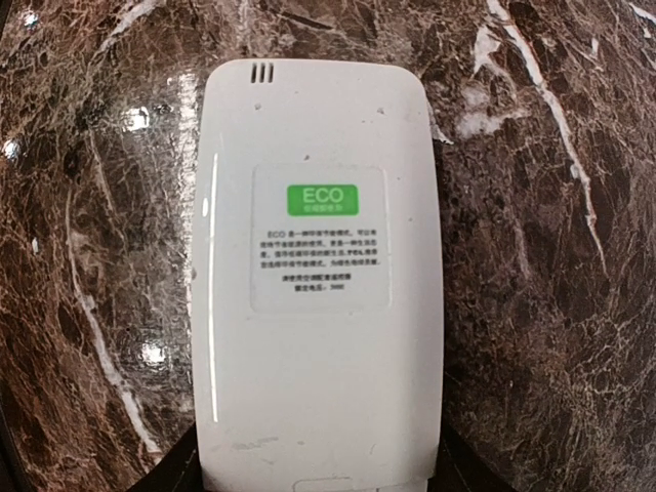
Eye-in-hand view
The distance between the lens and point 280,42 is 9.5 centimeters.
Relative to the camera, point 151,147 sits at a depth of 9.6 centimeters.
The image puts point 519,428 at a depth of 9.5 centimeters.
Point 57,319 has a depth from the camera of 9.8 centimeters.
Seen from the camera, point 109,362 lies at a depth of 9.8 centimeters.
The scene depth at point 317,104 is 7.5 centimeters.
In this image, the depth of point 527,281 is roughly 9.5 centimeters.
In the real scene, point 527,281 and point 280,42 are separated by 10.6 centimeters, point to point.
